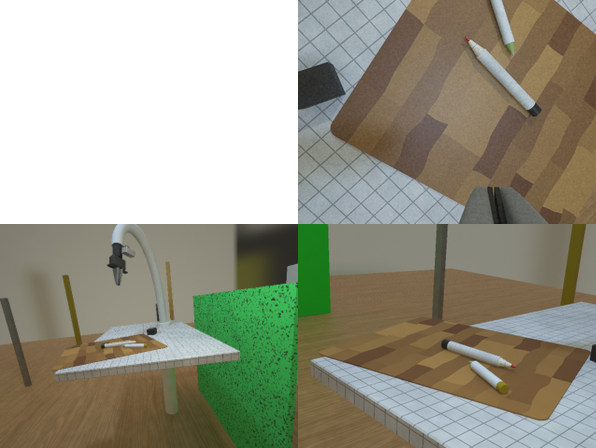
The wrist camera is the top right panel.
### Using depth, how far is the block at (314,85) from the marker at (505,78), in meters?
approximately 0.229 meters

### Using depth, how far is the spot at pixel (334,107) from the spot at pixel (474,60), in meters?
approximately 0.187 meters

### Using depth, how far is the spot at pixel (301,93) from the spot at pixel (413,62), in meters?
approximately 0.131 meters

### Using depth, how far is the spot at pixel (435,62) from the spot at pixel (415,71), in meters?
approximately 0.029 meters

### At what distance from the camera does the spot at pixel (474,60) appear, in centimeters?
approximately 37.4 centimeters

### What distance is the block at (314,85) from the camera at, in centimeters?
approximately 31.7 centimeters

